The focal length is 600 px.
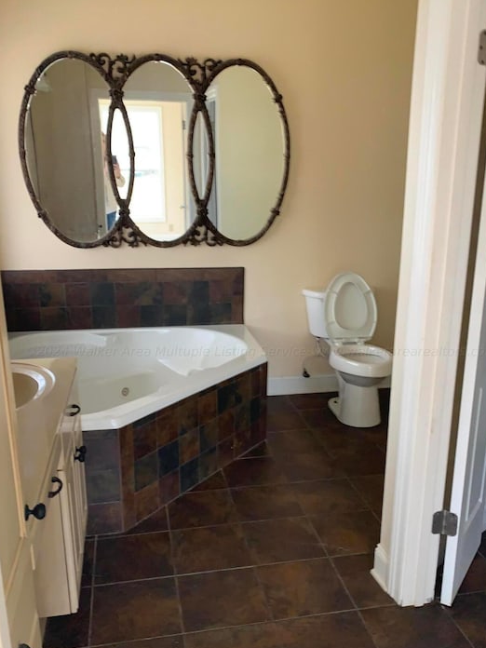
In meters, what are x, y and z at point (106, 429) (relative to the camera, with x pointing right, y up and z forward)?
(-0.55, -0.43, 2.43)

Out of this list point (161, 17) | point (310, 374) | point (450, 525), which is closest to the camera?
point (450, 525)

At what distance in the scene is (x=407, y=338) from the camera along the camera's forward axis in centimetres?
193

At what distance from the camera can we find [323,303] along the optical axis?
3819mm

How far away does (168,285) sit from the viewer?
381 cm

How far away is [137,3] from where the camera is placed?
343cm

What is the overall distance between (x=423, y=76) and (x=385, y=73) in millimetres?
2212

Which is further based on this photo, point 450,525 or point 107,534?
point 107,534

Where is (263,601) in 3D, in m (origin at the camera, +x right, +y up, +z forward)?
(0.07, -0.98, 2.08)

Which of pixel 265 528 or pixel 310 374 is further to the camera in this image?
pixel 310 374

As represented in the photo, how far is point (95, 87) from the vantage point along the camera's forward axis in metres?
3.49

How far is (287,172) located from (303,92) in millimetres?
489

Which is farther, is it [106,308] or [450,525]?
[106,308]

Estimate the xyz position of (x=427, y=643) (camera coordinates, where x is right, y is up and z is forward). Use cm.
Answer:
(59, -103, 187)

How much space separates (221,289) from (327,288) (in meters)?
0.68

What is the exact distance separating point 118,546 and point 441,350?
1492mm

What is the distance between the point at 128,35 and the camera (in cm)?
346

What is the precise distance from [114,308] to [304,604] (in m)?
2.27

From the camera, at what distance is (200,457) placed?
114 inches

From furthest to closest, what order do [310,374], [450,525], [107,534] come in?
[310,374]
[107,534]
[450,525]

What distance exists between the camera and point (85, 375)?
144 inches

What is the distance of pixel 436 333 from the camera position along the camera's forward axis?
72.3 inches

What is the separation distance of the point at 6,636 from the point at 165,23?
340cm
